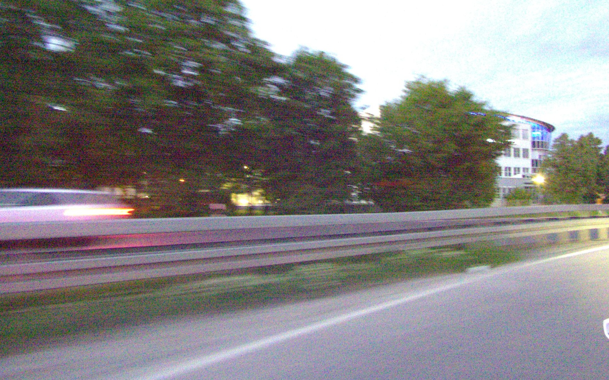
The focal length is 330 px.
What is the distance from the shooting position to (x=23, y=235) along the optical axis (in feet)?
12.7

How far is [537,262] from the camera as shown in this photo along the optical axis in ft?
25.4

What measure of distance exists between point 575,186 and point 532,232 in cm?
5017

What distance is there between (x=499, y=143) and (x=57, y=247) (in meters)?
25.0

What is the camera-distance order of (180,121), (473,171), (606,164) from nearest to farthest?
(180,121) < (473,171) < (606,164)

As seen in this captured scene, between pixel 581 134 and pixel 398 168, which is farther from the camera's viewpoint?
pixel 581 134

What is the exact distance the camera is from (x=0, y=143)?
13.9m

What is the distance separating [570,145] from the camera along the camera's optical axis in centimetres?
4908

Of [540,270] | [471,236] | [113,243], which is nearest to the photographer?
[540,270]

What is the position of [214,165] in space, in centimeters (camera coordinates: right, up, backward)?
(-467, 125, -1730)

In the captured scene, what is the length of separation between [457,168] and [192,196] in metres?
18.8

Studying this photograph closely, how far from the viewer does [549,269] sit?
7.07 m

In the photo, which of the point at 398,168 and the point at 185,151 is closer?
the point at 185,151

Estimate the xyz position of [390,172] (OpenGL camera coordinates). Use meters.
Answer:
(6.60, 1.27, -25.84)

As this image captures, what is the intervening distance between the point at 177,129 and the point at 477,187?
22.1m

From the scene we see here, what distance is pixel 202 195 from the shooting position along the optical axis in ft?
54.9

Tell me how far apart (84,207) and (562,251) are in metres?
13.4

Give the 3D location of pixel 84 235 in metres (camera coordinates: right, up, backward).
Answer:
(-2.83, -0.57, -4.24)

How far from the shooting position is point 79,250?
8396mm

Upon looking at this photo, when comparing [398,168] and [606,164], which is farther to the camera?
[606,164]

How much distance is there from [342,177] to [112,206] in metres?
13.4

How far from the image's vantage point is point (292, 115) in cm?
1788

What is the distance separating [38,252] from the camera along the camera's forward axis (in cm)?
808
